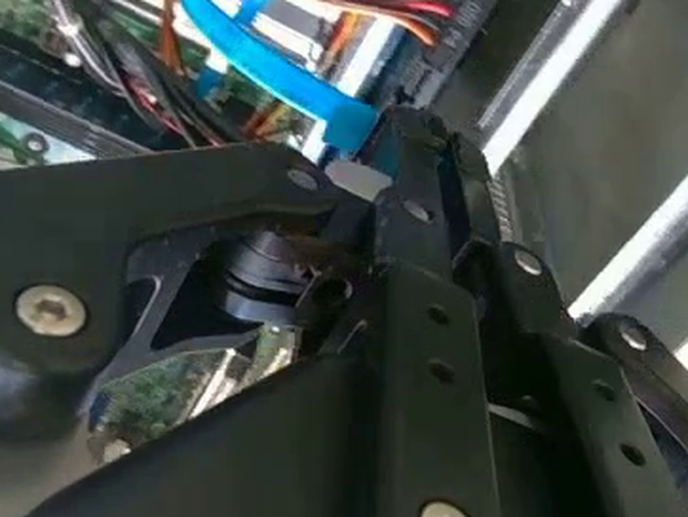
Of pixel (x=316, y=113) and pixel (x=647, y=474), the one farther from the camera is pixel (x=316, y=113).
Of pixel (x=436, y=249) and pixel (x=401, y=489), the one farther from the camera is pixel (x=436, y=249).
Of pixel (x=187, y=168) and pixel (x=46, y=419), the one farther from the camera is pixel (x=187, y=168).
The scene depth at pixel (x=550, y=29) is 166 millimetres.
From pixel (x=187, y=168) to pixel (x=550, y=29) it is 103 millimetres.
